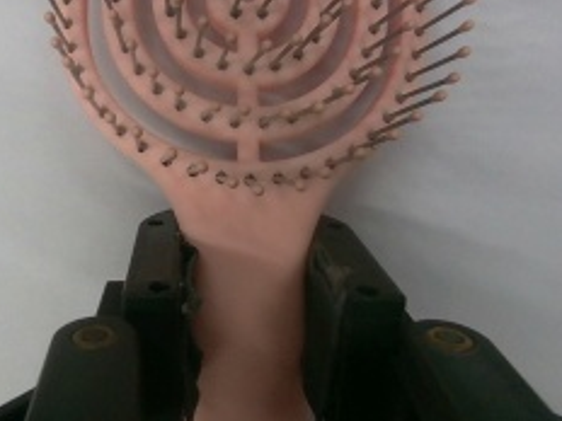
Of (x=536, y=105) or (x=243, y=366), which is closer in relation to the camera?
(x=243, y=366)

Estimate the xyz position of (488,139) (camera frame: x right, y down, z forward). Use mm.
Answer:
(42, -15, 120)

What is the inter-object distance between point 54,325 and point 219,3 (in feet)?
0.254

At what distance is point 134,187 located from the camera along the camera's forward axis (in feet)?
0.369

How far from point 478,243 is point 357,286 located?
0.057 m

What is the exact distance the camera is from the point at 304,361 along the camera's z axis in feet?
0.276

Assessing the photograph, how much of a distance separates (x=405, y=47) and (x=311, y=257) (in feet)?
0.108

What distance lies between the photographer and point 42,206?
0.110 metres

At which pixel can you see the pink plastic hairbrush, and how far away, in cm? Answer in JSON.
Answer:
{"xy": [255, 83], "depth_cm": 7.5}

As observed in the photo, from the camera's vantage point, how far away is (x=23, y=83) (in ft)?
0.363

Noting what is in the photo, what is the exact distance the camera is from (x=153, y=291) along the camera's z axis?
67mm

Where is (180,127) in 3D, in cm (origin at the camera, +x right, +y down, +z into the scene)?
(-1.5, -1.2, 7.6)

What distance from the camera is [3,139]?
4.33 inches

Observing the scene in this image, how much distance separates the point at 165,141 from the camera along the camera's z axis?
77 millimetres

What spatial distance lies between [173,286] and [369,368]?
0.093 feet

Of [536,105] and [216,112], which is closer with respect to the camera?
[216,112]

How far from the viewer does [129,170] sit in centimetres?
11.2

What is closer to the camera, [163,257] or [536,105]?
[163,257]
